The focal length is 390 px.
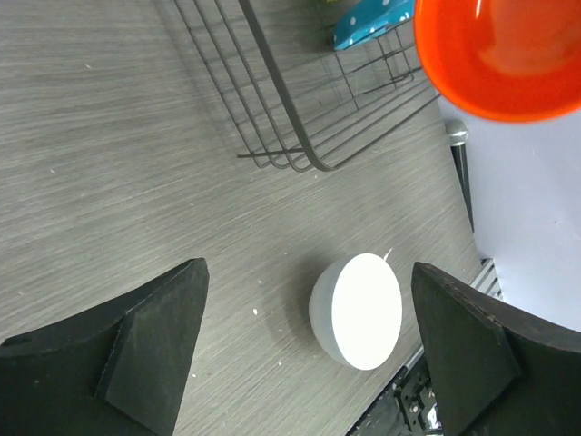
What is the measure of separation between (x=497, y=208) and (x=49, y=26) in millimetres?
742

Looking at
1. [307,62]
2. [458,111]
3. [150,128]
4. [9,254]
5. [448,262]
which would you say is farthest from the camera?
[458,111]

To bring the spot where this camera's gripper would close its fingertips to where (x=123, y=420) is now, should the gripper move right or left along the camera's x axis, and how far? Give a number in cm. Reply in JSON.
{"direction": "left", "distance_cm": 4.2}

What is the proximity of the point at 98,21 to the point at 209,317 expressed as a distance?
261 mm

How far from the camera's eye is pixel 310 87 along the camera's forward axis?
475 mm

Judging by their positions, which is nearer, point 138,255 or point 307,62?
point 138,255

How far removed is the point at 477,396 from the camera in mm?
87

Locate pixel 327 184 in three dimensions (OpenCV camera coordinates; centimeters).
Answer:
(4.6, -4.0, 47.8)

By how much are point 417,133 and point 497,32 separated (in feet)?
1.493

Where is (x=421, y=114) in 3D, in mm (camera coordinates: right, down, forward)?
(224, -176, 655)

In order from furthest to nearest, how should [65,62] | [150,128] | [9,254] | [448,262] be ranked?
1. [448,262]
2. [150,128]
3. [65,62]
4. [9,254]

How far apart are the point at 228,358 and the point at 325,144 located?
26.9 cm

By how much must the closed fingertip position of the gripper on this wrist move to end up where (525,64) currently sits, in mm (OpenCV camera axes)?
(115, -98, 44)

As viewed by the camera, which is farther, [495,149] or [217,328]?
[495,149]

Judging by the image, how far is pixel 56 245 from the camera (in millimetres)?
285

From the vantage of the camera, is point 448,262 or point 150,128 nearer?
point 150,128

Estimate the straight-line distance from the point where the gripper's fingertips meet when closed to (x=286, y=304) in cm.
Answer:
27.6

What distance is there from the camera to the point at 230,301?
37.1 cm

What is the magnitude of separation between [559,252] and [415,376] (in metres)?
0.392

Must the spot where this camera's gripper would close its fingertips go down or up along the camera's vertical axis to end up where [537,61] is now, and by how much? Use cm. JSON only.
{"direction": "up", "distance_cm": 9.8}

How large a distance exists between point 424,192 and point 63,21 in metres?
0.522

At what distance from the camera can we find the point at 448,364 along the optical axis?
0.345 ft

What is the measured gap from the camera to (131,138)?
328 millimetres

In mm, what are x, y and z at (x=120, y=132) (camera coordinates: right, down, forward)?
(-136, -69, 323)

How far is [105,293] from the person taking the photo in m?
0.302

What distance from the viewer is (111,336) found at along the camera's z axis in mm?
81

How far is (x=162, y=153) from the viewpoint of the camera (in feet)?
1.129
